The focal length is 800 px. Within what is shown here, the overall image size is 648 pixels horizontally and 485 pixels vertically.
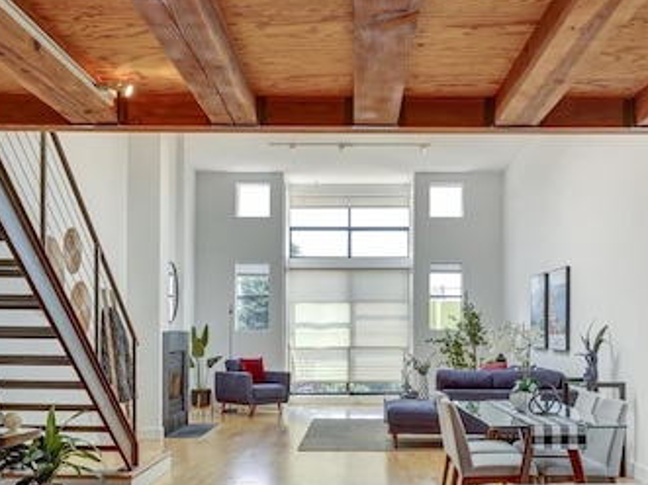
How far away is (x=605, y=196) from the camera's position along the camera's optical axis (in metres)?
7.38

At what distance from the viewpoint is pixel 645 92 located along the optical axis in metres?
3.37

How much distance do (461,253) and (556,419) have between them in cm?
843

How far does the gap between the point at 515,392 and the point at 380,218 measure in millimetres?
8248

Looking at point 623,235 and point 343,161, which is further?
point 343,161

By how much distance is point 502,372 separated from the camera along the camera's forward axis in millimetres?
8388

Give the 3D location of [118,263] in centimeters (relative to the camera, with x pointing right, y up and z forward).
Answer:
(-230, -25, 907)

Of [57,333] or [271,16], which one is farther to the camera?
[57,333]

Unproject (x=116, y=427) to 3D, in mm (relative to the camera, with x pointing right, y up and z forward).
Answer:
(-1577, -1413, 6042)

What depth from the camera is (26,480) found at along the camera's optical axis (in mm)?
4697

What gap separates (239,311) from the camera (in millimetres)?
13031

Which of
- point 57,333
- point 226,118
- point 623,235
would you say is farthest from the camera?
point 623,235

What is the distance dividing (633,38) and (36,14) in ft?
6.57

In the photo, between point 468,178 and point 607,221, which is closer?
point 607,221

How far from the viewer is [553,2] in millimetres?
2485

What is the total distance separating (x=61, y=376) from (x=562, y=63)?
5.75 metres

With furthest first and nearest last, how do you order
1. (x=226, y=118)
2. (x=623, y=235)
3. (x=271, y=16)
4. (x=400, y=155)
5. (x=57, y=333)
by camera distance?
(x=400, y=155), (x=623, y=235), (x=57, y=333), (x=226, y=118), (x=271, y=16)

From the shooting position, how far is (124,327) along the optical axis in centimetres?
753

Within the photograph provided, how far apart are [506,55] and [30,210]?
164 inches

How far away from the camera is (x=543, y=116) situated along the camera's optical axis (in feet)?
11.0

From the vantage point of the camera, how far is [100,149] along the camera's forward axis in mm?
8486

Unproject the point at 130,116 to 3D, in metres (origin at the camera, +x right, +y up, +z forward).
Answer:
(-0.84, 0.54, 3.58)

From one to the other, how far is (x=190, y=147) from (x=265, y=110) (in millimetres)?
8662
